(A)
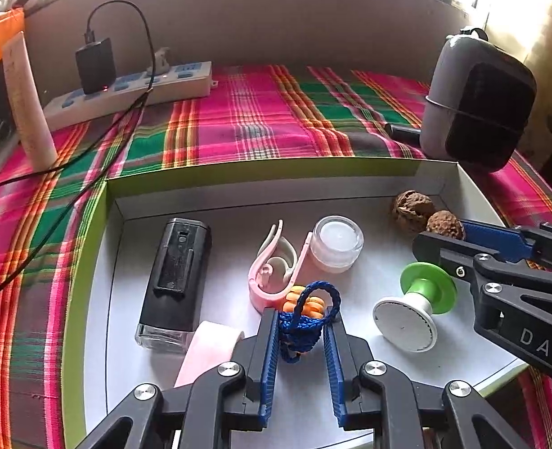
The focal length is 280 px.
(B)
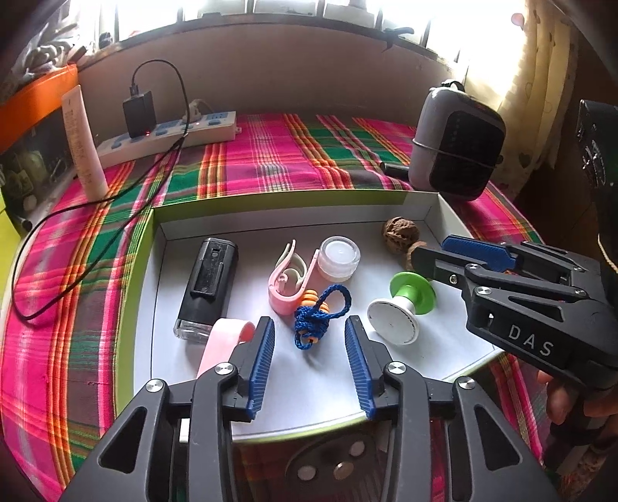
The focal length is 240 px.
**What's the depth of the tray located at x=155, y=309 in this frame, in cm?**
Depth: 13.1 centimeters.

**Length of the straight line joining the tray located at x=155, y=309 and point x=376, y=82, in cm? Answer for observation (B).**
The distance is about 57.3 centimeters.

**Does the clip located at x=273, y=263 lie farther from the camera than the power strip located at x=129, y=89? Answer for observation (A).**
No

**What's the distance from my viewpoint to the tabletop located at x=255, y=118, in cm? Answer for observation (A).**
26.2 centimeters, roughly.

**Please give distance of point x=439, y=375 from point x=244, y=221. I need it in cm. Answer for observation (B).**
Around 17.4 centimeters.

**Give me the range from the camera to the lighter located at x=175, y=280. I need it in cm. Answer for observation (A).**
That's 11.5 centimeters.

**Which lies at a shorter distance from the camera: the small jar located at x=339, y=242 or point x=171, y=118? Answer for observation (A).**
The small jar located at x=339, y=242 is in front.

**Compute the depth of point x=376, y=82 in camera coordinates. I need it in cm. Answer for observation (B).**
I'd estimate 40.5 centimeters.

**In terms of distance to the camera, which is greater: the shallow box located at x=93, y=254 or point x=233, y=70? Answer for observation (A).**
That's point x=233, y=70.

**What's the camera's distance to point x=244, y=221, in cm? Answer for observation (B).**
The camera is 17.1 centimeters from point x=244, y=221.

